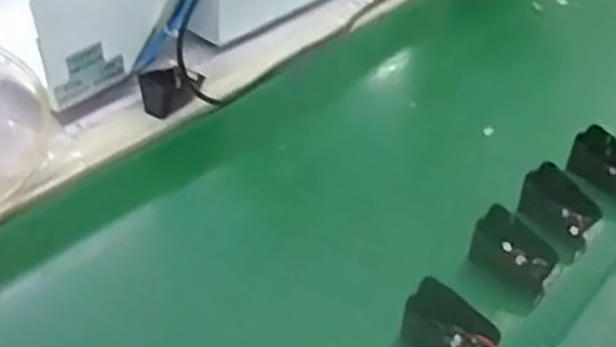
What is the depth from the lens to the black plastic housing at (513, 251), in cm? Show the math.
Opposite edges: (475, 225), (552, 275)
Physical span parallel to the image plane ≈ 7.6 cm
Apparent span = √((552 - 475)² + (275 - 225)²) = 92 px
Focal length ≈ 750 px
Depth = focal length · physical span / apparent span = 750 · 7.6 / 92 = 62.0 cm
